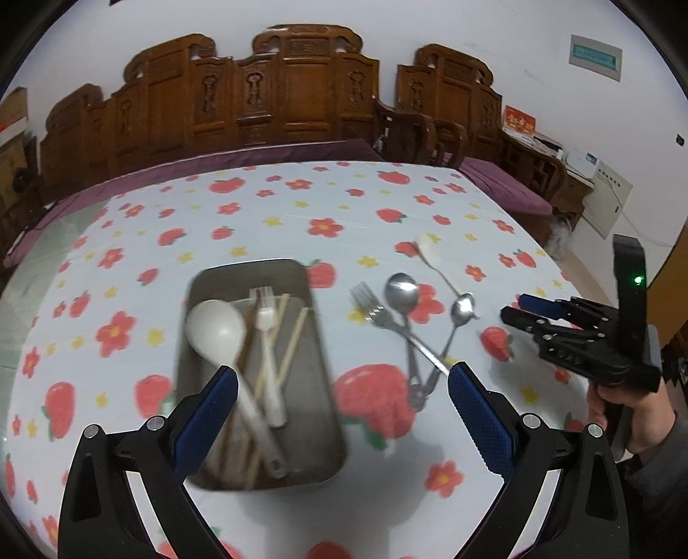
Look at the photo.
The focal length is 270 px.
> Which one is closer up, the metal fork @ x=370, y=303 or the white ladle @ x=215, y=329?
white ladle
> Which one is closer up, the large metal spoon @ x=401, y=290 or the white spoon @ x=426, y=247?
large metal spoon
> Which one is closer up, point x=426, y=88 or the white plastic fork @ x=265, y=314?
white plastic fork @ x=265, y=314
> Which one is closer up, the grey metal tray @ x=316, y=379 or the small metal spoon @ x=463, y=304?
grey metal tray
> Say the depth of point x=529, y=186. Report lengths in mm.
1074
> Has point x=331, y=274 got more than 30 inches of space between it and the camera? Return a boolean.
false
